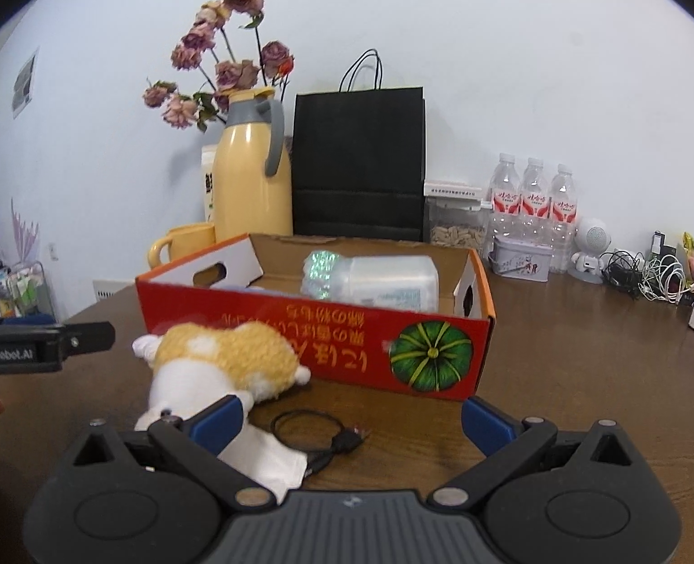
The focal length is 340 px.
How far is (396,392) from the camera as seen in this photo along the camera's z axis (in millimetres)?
244

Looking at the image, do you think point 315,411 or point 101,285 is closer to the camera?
point 315,411

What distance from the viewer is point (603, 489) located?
0.137ft

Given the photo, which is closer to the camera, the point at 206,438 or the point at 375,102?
the point at 206,438

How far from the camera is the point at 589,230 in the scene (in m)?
0.54

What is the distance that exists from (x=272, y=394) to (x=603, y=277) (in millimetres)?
696

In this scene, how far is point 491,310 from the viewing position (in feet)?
0.72

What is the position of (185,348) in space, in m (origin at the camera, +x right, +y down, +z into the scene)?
(-0.102, 0.040, 0.191)

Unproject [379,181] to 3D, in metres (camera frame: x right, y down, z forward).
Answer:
(0.058, -0.183, 0.591)

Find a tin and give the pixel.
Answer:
(520,259)

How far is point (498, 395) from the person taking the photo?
239mm

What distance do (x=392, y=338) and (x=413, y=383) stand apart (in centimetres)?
4.1

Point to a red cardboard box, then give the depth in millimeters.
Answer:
[317,336], 247 millimeters

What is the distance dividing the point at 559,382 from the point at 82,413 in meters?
0.42

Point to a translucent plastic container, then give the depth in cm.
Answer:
(394, 282), 25.3 cm

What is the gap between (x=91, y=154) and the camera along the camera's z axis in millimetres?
914

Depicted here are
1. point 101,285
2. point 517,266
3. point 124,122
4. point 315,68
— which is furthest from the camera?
point 101,285

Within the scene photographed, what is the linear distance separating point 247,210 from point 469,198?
0.36 m

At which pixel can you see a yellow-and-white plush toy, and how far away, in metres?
(226, 359), 0.197 metres

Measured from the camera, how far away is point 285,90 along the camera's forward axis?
0.69 metres

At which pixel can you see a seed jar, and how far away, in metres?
(457,223), 0.563 metres

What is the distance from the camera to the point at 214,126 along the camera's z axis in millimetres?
763

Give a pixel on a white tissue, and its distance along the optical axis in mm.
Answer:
[267,458], 167 mm
